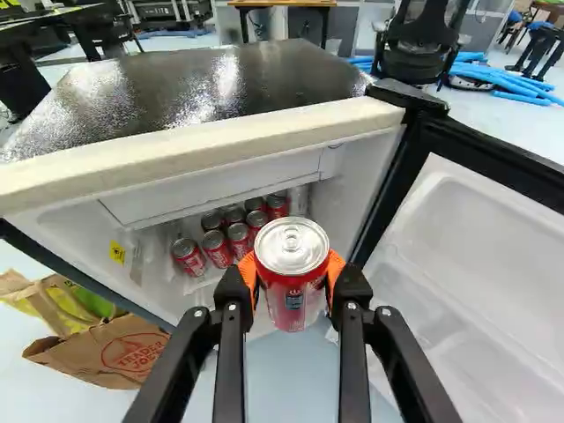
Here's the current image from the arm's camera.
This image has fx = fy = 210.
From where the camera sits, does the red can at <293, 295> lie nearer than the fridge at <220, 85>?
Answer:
yes
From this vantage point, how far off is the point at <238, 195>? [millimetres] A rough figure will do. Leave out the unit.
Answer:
369
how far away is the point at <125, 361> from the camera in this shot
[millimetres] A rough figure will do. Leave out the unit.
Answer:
622
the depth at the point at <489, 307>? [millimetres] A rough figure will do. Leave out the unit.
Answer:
259
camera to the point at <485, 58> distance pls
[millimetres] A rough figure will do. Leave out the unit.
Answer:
2518
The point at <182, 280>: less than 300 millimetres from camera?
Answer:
no
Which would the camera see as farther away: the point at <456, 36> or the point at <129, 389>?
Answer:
point at <456, 36>
